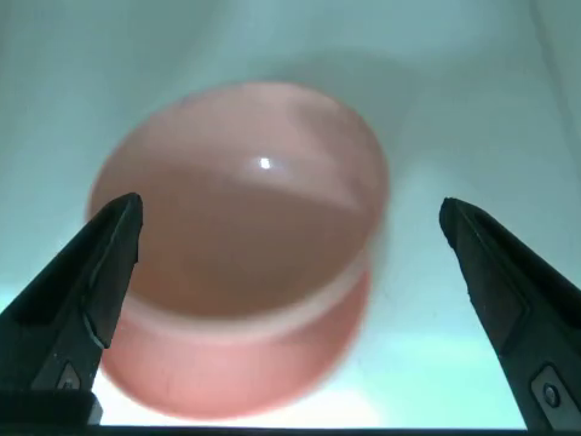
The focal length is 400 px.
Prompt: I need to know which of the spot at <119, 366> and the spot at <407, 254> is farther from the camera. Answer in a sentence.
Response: My answer is the spot at <407, 254>.

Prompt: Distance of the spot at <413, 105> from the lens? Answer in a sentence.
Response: It's 34.3 cm away.

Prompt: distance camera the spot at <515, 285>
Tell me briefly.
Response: 9.1 cm or so.

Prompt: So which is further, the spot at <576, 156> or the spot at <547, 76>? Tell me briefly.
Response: Looks like the spot at <547, 76>.

